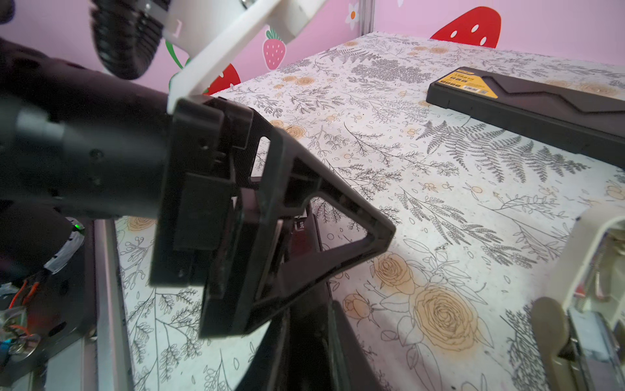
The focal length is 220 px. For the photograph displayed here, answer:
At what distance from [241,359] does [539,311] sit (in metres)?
0.189

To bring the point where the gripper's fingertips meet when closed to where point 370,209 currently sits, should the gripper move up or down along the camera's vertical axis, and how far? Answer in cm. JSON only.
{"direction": "up", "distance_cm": 4.2}

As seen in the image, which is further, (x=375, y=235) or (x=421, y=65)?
(x=421, y=65)

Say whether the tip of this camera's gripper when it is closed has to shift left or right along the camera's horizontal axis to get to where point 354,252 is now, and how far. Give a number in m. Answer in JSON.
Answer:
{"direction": "right", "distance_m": 0.022}

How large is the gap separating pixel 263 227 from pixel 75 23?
523 mm

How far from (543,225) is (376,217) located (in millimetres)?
184

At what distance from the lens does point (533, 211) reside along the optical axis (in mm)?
191

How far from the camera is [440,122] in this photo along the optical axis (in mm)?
299

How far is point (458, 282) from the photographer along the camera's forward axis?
159 millimetres

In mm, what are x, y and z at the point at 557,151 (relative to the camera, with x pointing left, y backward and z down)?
(-270, -237, -39)

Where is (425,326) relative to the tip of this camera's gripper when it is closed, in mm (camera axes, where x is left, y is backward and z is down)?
(-78, -49, 34)

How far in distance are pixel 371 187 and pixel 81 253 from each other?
28.5cm

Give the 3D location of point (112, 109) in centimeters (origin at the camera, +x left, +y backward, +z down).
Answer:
(7.3, -8.1, -2.8)

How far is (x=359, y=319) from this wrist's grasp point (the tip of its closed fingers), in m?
0.075

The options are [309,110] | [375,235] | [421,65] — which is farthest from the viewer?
[421,65]

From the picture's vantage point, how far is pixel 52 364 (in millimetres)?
153

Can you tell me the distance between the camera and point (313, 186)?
71 millimetres

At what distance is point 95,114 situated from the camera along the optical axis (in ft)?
0.257

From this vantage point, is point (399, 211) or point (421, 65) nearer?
point (399, 211)

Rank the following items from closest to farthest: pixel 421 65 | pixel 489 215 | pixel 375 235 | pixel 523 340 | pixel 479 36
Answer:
pixel 375 235 → pixel 523 340 → pixel 489 215 → pixel 421 65 → pixel 479 36

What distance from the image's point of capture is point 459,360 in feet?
0.428

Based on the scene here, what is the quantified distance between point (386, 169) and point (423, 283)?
121 millimetres

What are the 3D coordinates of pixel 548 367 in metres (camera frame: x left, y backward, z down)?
(-0.134, -0.122, 0.092)

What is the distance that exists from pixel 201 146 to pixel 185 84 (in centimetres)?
2.9

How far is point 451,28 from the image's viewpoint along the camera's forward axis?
1.740 ft

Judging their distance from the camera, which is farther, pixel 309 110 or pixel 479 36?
pixel 479 36

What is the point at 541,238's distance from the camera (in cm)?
17.5
